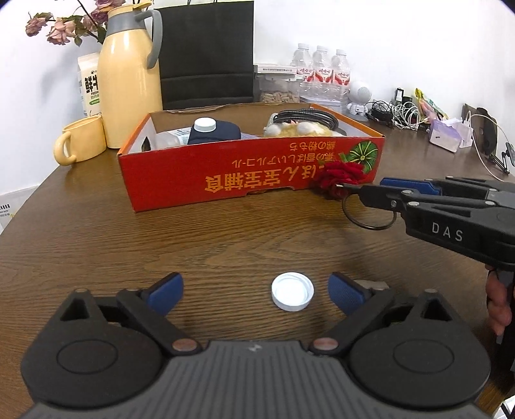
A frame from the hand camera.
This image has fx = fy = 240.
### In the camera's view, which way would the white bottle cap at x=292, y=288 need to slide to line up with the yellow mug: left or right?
left

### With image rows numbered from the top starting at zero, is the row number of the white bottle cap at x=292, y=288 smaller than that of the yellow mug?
no

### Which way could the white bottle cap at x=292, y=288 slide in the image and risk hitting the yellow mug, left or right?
left

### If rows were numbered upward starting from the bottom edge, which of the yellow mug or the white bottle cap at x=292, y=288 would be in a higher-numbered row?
the yellow mug

